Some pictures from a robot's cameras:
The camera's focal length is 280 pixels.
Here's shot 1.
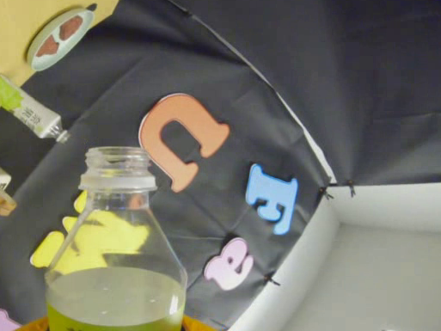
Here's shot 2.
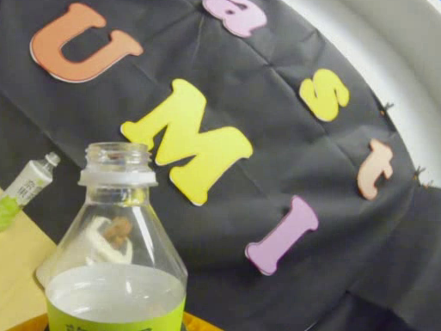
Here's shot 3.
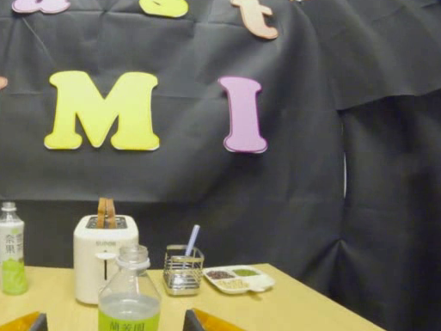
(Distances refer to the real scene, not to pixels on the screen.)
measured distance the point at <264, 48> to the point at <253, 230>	79.1 cm.
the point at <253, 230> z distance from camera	89.4 cm.
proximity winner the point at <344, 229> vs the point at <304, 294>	The point at <304, 294>.
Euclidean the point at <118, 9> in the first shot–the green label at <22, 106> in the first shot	57.5 cm.
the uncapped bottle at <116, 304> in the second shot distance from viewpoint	8.0 cm.
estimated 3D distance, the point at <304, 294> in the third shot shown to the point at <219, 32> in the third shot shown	100.9 cm.
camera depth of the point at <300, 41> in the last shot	109.9 cm.
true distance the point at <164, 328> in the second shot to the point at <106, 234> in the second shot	4.9 cm.
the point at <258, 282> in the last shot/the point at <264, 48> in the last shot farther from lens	The point at <264, 48> in the last shot.
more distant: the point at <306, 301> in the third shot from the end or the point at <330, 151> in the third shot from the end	The point at <306, 301> in the third shot from the end.
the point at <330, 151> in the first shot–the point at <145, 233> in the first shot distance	128.2 cm.
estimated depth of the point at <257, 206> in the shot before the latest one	90.0 cm.
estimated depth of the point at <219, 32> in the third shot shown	96.2 cm.
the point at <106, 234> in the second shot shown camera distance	9.3 cm.
